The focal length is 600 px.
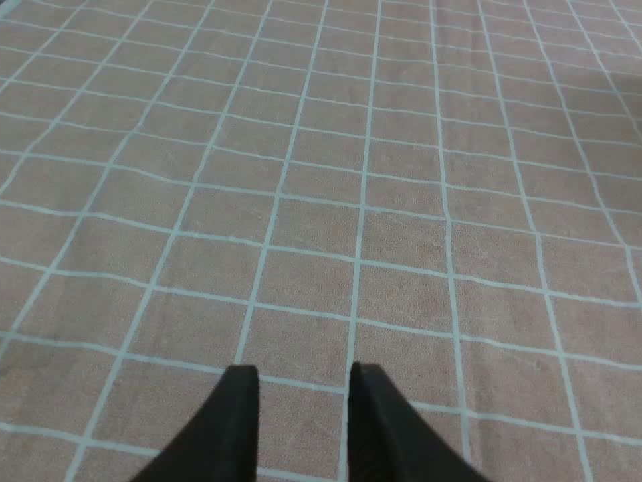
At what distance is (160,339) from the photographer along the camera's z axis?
258 millimetres

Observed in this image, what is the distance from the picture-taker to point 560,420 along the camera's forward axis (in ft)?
0.85

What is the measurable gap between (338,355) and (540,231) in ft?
0.50

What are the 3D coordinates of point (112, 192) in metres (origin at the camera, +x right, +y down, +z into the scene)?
(-0.113, -0.026, 0.323)

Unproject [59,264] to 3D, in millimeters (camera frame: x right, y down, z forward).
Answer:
(-124, 11, 281)

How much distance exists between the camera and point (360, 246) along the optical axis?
32.0cm

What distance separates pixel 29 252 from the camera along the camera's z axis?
284 millimetres

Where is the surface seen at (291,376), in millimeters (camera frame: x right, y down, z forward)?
(-12, 57, 254)

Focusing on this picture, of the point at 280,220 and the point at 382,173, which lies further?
the point at 382,173

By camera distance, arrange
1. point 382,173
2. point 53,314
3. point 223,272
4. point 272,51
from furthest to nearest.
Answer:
point 272,51, point 382,173, point 223,272, point 53,314

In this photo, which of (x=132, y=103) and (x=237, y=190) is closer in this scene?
(x=237, y=190)

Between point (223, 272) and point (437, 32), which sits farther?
point (437, 32)

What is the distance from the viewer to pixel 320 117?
16.05 inches

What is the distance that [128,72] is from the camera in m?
0.42

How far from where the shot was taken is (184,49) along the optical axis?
453mm

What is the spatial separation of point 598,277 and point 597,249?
23mm

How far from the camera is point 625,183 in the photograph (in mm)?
397

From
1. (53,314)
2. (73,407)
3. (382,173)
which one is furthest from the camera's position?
(382,173)

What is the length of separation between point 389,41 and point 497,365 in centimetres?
32.0

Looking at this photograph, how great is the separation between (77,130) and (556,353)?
0.29 meters

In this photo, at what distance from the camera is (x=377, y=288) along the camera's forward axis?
11.77 inches

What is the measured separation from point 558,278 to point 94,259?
0.771ft

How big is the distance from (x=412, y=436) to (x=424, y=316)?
0.674 feet
